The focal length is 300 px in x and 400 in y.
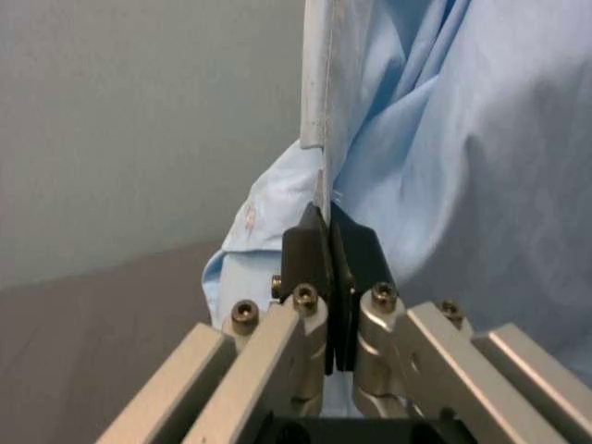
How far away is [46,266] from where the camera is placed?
1.549 feet

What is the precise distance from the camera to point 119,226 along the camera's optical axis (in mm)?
502

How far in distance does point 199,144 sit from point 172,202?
0.09 metres

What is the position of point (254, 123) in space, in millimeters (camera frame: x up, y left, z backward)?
(138, 71, -551)

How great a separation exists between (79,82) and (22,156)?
0.11 meters

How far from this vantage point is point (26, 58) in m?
0.41

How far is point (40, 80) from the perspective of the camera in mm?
425

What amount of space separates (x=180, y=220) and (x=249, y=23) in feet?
0.93

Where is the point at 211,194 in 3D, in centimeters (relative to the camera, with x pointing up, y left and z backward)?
(4.0, 15.0, -54.9)

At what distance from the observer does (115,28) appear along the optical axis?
444mm

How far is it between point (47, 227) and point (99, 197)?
0.262 feet

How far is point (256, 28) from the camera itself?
20.39 inches

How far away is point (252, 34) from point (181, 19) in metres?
0.12

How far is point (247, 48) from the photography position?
0.52 metres

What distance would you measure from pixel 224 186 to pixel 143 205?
0.14 meters

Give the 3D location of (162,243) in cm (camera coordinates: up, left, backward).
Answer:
(-2.7, 23.4, -53.3)

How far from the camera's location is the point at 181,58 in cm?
48.5

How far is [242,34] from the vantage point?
1.679 ft
